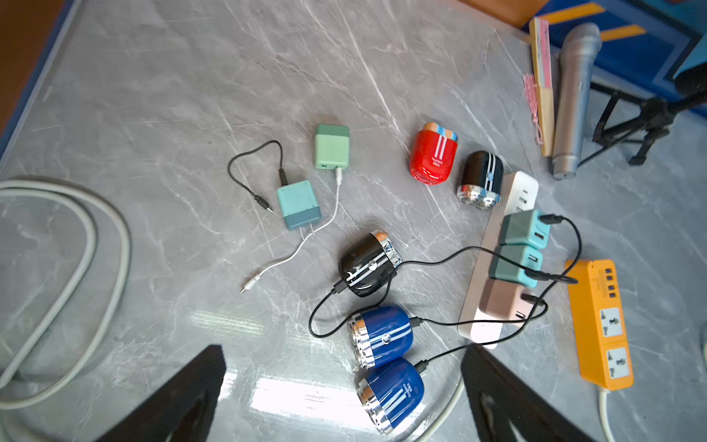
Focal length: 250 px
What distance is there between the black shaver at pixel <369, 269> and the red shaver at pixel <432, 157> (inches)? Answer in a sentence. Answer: The actual distance between the black shaver at pixel <369, 269> and the red shaver at pixel <432, 157> is close to 6.0 inches.
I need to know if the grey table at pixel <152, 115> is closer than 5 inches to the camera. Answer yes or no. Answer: No.
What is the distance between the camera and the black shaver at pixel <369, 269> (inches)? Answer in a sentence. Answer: Measured from the camera, the black shaver at pixel <369, 269> is 10.9 inches away.
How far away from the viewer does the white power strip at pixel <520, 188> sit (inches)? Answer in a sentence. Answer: In this image, the depth of the white power strip at pixel <520, 188> is roughly 13.4 inches.
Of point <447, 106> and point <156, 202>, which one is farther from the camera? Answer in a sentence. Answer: Between point <156, 202> and point <447, 106>, the more distant from the lens is point <447, 106>.
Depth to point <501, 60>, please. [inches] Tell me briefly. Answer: In camera coordinates, point <501, 60> has a depth of 15.4 inches.
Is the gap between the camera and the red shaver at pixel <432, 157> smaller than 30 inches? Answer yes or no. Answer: Yes.
